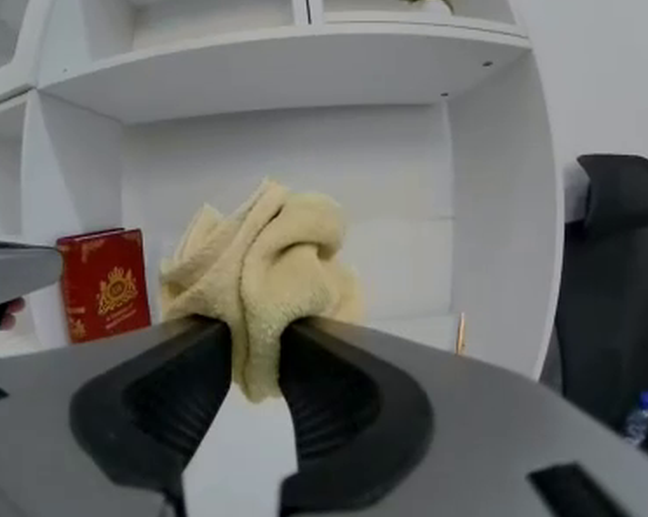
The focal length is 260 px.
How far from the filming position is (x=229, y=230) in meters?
0.098

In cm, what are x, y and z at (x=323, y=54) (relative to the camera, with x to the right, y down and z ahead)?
(1.0, -24.1, 25.6)

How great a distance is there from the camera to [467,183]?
1.512 feet

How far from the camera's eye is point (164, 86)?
27.6 centimetres

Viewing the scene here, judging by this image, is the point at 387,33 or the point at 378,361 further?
the point at 387,33

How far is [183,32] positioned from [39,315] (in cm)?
62.2

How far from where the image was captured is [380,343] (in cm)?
8.6

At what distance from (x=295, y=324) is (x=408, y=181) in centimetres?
46.8

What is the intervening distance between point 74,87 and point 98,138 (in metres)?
0.141

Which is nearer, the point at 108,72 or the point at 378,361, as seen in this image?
the point at 378,361

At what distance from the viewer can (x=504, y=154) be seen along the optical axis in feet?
1.164

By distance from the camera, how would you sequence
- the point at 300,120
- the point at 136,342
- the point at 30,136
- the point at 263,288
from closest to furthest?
the point at 136,342 < the point at 263,288 < the point at 30,136 < the point at 300,120

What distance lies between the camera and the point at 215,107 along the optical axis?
1.287 feet

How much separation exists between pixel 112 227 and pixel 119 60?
337 mm

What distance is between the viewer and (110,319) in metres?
0.372

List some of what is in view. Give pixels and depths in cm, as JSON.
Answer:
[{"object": "shelf", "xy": [302, 65], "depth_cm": 27.8}, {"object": "cloth", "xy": [256, 261], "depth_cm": 10.2}]

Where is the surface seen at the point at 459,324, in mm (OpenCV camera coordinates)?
(272, 140, 539)

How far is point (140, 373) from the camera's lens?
0.056 m
